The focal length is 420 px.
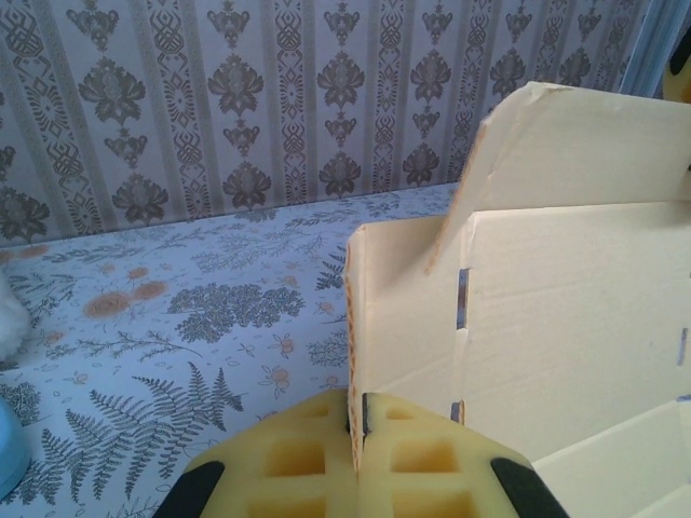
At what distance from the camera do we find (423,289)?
0.380 ft

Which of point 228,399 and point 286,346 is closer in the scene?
point 228,399

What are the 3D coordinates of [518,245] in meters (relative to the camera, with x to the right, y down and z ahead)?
(0.054, -0.004, 0.133)

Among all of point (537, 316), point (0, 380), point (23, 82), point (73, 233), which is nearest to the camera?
point (537, 316)

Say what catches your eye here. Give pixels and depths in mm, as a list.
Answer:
- upright side panel (356, 324): 96 mm

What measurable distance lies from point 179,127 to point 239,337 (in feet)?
1.000

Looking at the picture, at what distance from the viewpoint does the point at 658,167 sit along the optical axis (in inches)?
5.97

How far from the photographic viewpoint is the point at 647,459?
0.193 metres

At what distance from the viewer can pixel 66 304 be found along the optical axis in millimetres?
406

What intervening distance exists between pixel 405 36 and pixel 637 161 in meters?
0.510

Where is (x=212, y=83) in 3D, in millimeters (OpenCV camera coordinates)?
(-170, -218, 518)

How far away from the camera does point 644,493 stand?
0.628 ft

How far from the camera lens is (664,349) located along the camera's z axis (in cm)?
19.2

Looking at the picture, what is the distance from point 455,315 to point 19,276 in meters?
0.497

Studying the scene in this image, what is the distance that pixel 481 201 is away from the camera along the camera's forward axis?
0.122 m

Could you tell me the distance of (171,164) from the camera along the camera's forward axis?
21.63 inches

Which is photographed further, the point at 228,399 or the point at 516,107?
the point at 228,399

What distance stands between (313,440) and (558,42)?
0.786 meters
